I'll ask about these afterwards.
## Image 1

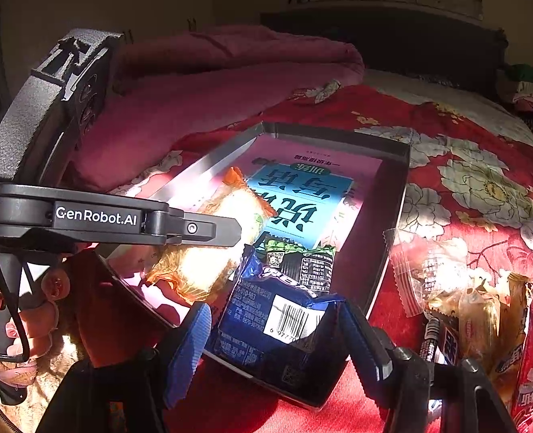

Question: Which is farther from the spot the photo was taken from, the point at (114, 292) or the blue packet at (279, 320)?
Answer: the point at (114, 292)

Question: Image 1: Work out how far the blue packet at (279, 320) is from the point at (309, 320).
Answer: approximately 1.4 centimetres

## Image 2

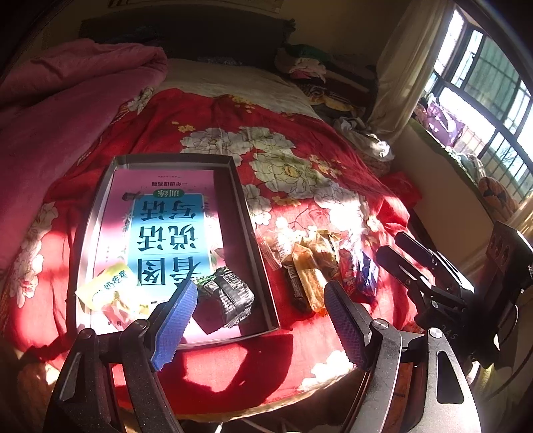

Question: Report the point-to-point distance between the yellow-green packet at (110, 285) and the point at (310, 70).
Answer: approximately 181.8 centimetres

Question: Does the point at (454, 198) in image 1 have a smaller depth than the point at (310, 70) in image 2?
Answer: yes

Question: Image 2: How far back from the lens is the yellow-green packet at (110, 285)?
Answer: approximately 17.3 centimetres

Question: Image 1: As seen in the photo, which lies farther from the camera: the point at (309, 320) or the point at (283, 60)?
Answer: the point at (283, 60)

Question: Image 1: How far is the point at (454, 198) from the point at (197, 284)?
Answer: approximately 26.8 centimetres

